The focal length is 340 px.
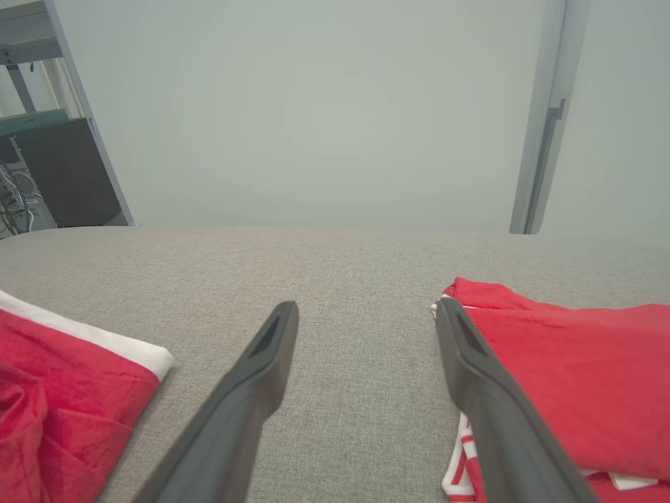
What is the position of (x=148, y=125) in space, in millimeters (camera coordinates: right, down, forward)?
(-430, -289, 846)

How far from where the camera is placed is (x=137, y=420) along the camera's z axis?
8.67 inches

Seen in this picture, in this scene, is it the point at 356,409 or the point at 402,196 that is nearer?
the point at 356,409

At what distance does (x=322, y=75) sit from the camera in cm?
70.1

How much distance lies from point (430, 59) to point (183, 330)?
621 millimetres

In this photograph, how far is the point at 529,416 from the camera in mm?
61

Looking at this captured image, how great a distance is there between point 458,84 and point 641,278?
47.3 centimetres

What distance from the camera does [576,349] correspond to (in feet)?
0.650

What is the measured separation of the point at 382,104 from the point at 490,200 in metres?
0.298

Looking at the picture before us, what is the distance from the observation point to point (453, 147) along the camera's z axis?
2.280ft

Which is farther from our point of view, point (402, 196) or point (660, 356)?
point (402, 196)

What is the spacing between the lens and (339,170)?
2.553ft

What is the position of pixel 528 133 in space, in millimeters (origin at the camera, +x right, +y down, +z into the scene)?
(370, -227, 649)

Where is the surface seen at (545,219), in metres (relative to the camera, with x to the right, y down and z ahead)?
(0.449, -0.069, 0.710)

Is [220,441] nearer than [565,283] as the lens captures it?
Yes

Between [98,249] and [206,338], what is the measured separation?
11.82 inches

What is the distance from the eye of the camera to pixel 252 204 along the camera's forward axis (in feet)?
2.862

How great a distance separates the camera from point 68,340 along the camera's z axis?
21.9 centimetres

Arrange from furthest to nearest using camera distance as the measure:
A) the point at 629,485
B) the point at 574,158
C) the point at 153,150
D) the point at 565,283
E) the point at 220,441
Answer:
the point at 153,150
the point at 574,158
the point at 565,283
the point at 629,485
the point at 220,441

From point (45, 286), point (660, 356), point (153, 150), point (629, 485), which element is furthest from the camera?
point (153, 150)

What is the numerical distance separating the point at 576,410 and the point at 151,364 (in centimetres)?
26.0

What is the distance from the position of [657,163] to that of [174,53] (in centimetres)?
97.9

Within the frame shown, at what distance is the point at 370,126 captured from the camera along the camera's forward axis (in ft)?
2.359
